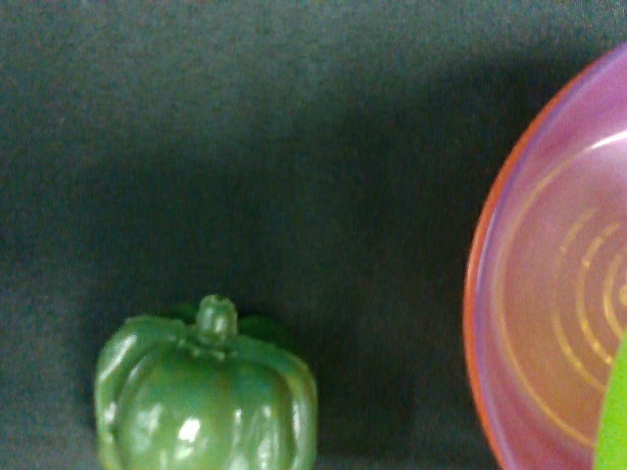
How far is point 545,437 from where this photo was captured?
0.15 m

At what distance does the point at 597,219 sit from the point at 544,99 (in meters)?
0.04

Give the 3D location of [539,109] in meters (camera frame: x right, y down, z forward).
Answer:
(0.060, -0.034, 0.161)

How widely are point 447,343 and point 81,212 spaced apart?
10.5 cm

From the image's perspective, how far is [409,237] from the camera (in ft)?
0.53

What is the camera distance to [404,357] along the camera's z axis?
162 mm

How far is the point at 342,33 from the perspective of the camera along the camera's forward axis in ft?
0.53

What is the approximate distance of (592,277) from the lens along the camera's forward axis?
154 mm

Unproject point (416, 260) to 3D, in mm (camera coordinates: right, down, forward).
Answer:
(28, 7, 162)

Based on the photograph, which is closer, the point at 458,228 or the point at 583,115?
the point at 583,115

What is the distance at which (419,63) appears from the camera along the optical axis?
16.2cm

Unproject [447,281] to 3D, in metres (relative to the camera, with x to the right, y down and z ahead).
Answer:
(0.036, 0.012, 0.162)

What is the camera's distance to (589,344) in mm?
154

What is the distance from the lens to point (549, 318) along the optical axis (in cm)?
15.4

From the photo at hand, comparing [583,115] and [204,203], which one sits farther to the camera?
[204,203]

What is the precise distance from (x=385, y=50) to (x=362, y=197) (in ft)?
0.13

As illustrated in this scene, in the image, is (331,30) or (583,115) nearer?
(583,115)

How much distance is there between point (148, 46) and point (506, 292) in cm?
11.6

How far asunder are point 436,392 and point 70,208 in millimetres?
111

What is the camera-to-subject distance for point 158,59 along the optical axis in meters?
0.16

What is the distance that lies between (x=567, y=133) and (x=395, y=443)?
9.2cm
